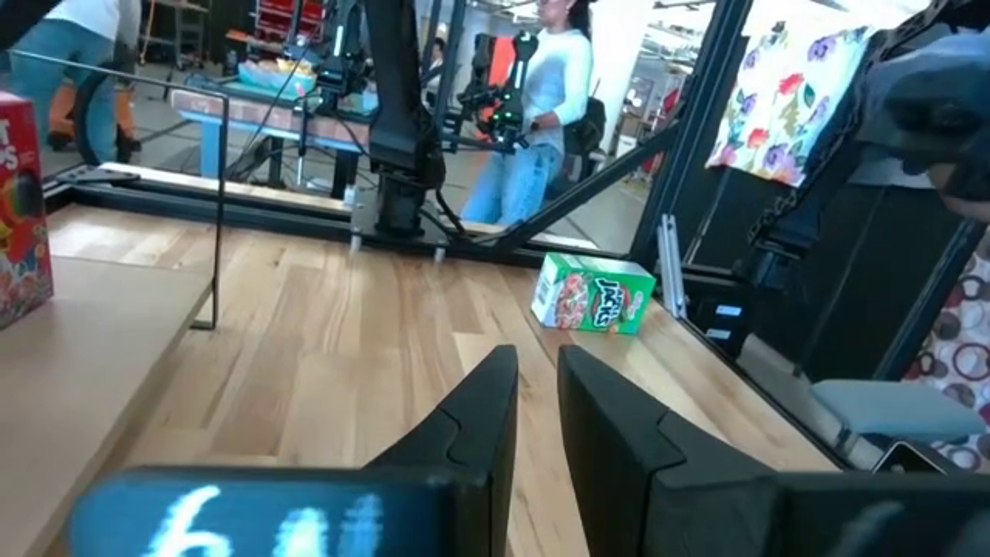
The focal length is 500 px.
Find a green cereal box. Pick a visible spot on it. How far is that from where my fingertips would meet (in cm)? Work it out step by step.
Where the fingertips would meet: at (544, 370), depth ~ 11.0 cm
Green cereal box: at (593, 294), depth ~ 54.4 cm
Ahead = object depth - fingertip depth = 54.4 - 11.0 = 43.4 cm
Right of the fingertips ~ 9.3 cm
Down from the fingertips ~ -0.6 cm
Distance = sqrt(ahead**2 + right**2 + down**2) = sqrt(43.4**2 + 9.3**2 + (-0.6)**2) = 44.4 cm
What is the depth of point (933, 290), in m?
2.104
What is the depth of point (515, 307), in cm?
58.1
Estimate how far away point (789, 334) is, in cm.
277.9
